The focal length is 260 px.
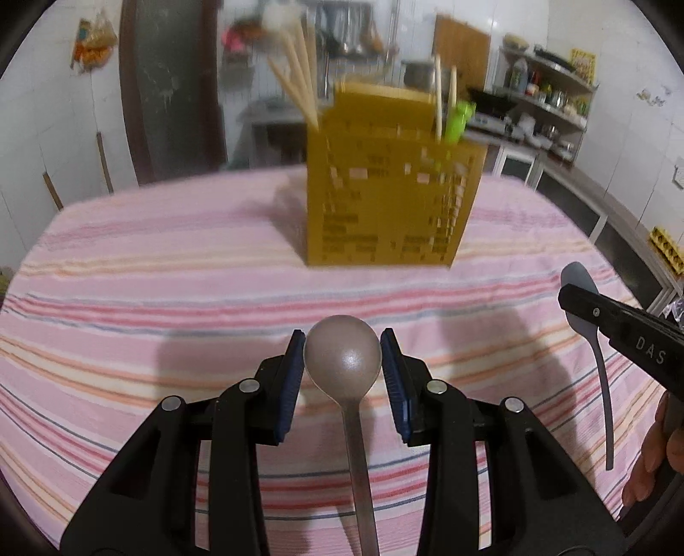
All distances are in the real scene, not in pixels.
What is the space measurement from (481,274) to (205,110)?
5.121ft

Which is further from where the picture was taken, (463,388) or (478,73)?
(478,73)

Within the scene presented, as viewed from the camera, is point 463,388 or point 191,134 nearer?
point 463,388

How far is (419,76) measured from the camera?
36.48 inches

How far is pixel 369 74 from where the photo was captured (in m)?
1.14

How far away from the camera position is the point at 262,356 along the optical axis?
6.98 inches

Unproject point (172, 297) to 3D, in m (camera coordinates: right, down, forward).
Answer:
(-0.154, 0.022, 0.204)

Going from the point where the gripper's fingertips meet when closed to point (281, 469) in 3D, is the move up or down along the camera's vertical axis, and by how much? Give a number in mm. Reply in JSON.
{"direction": "down", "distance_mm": 82}

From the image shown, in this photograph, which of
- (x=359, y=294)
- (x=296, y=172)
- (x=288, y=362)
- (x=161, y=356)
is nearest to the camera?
(x=288, y=362)

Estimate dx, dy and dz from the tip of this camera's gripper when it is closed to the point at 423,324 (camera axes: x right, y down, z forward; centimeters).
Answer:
(6.6, 0.8, 7.5)

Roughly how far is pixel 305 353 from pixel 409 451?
0.10m

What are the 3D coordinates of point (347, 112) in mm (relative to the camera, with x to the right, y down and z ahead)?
(5, -154, 221)

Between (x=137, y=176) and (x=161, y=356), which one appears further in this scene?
(x=137, y=176)

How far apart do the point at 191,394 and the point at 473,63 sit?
1966mm

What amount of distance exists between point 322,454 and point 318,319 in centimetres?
10.3

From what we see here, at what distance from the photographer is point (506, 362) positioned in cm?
18.1

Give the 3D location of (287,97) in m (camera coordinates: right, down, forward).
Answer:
(-0.289, -0.930, 1.164)

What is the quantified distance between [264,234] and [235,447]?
24.9cm

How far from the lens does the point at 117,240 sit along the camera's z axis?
0.817 feet

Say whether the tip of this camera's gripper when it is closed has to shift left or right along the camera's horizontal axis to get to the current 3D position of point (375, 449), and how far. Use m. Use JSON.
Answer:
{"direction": "right", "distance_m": 0.021}

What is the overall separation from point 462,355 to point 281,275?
0.17 m

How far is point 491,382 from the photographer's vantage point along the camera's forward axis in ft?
0.55

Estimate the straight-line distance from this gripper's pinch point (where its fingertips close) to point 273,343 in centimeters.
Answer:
7.6

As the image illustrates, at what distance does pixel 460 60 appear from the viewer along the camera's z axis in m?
1.12

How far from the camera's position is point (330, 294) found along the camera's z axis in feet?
0.74

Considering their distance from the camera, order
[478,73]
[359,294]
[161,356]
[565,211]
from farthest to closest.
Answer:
[478,73] → [565,211] → [359,294] → [161,356]

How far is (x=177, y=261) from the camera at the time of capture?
235 millimetres
